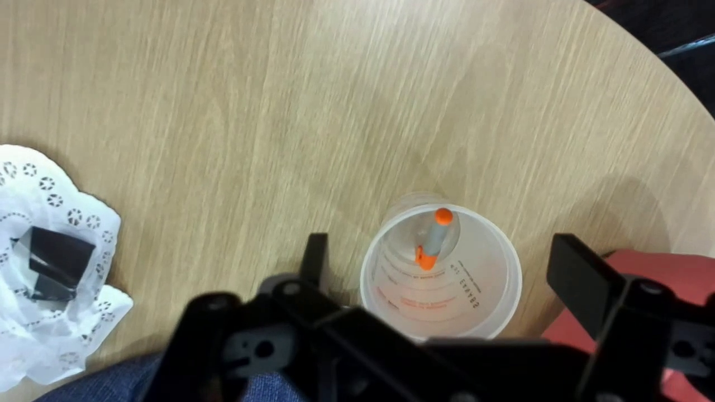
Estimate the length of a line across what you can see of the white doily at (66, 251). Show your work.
Physical span ≈ 17.4 cm
Opposite edges: (66, 174), (66, 377)
Apparent span = 377 − 174 = 203 px
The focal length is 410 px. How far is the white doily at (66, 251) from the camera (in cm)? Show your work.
Distance = focal length × physical span ÷ apparent span = 410 × 17.4 ÷ 203 = 35.1 cm
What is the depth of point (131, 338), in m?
0.37
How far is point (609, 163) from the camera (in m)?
0.33
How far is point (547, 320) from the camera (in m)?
0.35
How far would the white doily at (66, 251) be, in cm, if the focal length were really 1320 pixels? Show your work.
Distance = focal length × physical span ÷ apparent span = 1320 × 17.4 ÷ 203 = 113.1 cm
